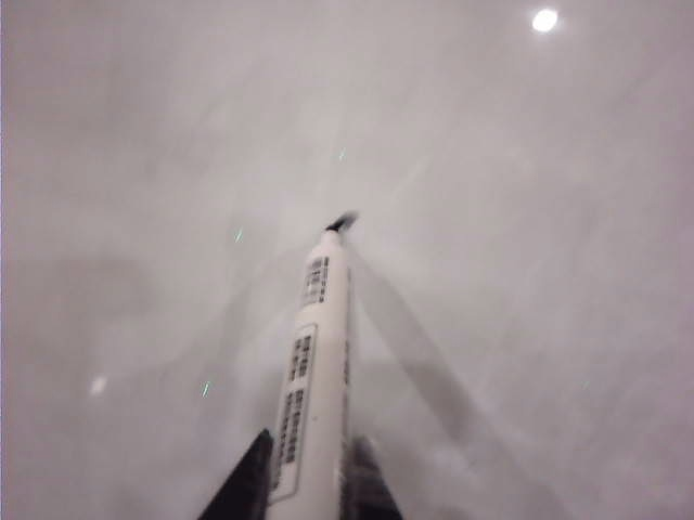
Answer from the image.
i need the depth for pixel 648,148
Somewhere near 149 millimeters.
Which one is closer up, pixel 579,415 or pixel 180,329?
Closer: pixel 579,415
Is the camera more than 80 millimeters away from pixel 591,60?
yes
